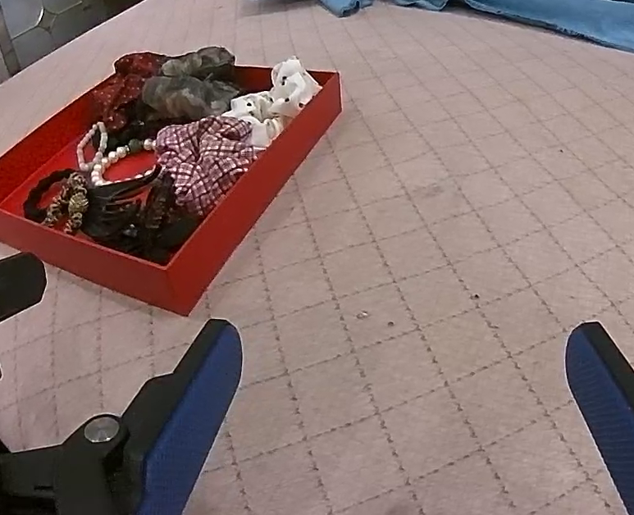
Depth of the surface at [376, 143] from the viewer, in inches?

around 14.5 in

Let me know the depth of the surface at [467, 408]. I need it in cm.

around 20.6 cm

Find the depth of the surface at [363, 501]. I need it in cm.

around 18.6 cm

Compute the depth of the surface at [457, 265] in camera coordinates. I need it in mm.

around 270 mm

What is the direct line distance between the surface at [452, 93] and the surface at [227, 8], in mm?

around 433 mm

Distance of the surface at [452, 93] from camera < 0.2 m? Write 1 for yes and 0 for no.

0

